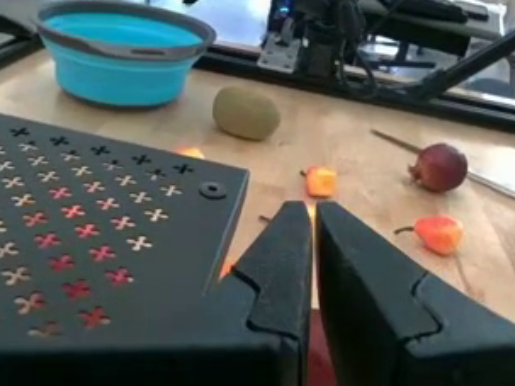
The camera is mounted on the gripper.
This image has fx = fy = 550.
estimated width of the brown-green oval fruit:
68 mm
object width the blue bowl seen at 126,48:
149 mm
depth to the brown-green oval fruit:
559 mm
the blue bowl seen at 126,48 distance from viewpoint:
544 mm
